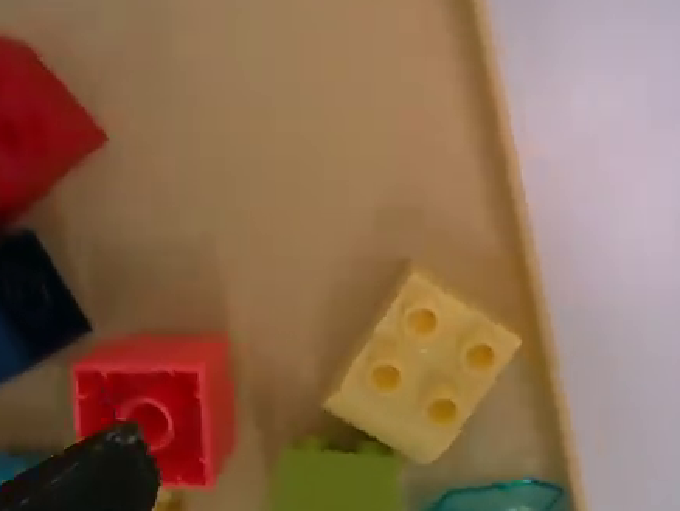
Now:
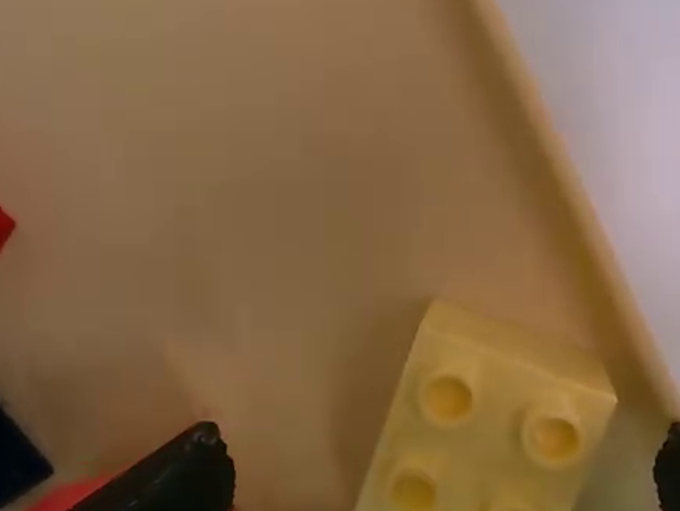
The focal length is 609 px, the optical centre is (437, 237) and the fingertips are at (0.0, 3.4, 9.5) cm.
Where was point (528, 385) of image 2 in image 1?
[473, 323]
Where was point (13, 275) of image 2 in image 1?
[94, 177]
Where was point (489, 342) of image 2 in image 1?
[454, 294]
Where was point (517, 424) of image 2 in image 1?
[460, 345]
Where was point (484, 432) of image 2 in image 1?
[439, 347]
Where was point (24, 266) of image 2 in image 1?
[105, 172]
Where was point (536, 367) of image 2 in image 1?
[480, 313]
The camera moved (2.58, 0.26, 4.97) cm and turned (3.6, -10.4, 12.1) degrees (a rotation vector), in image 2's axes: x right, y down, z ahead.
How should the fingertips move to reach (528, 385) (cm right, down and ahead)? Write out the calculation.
In image 1: (473, 323)
Lens distortion: small
Corrected for the turn = (473, 323) rotated by (-3.6, 10.4, -12.1) degrees = (609, 344)
Shift in x = 609 − 528 = 81 px
Pixels from centre = 609 − 437 = 172 px
Depth = (focal length × move right − pixels from centre × move ahead) ÷ shift = (609 × 2.58 − 172 × 4.97) ÷ 81 = (1571.22 − 854.84) ÷ 81 = 716.38 ÷ 81 = 8.8 cm
Right of the camera = (x − centre x) × depth ÷ focal length = (528 − 437) × 8.8 ÷ 609 = 1.3 cm
Down from the camera = (y − centre y) × depth ÷ focal length = (385 − 237) × 8.8 ÷ 609 = 2.1 cm
From the fingertips = (right, down, depth) − fingertips = (1.3, 2.1, 8.8) − (0.0, 3.4, 9.5) = (1.3, -1.3, -0.7) cm
Between the fingers? maybe
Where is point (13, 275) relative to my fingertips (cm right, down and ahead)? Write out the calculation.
In image 1: (94, 177)
Lens distortion: small
Corrected for the turn = (94, 177) rotated by (-3.6, 10.4, -12.1) degrees = (226, 275)
Shift in x = 226 − 13 = 213 px
Pixels from centre = 226 − 437 = -211 px
Depth = (focal length × move right − pixels from centre × move ahead) ÷ shift = (609 × 2.58 − (-211) × 4.97) ÷ 213 = (1571.22 − (-1048.67)) ÷ 213 = 2619.89 ÷ 213 = 12.3 cm
Right of the camera = (x − centre x) × depth ÷ focal length = (13 − 437) × 12.3 ÷ 609 = -8.6 cm
Down from the camera = (y − centre y) × depth ÷ focal length = (275 − 237) × 12.3 ÷ 609 = 0.8 cm
From the fingertips = (right, down, depth) − fingertips = (-8.6, 0.8, 12.3) − (0.0, 3.4, 9.5) = (-8.6, -2.6, 2.8) cm
Between the fingers? no
